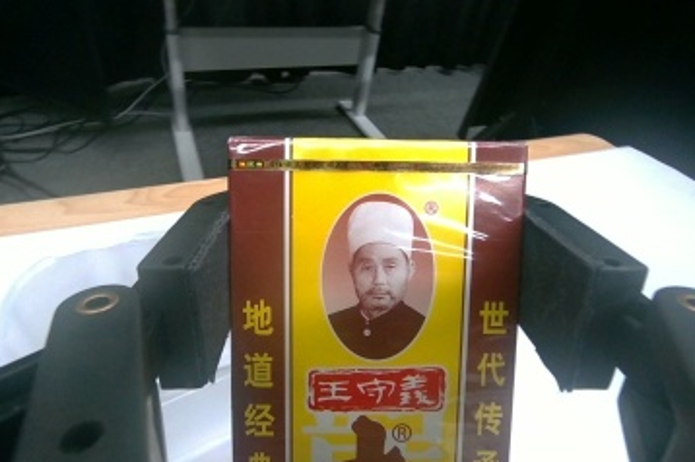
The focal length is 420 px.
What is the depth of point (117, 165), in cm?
147.1
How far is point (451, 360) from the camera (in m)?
0.093
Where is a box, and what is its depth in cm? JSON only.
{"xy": [377, 220], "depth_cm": 9.0}
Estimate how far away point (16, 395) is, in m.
0.064
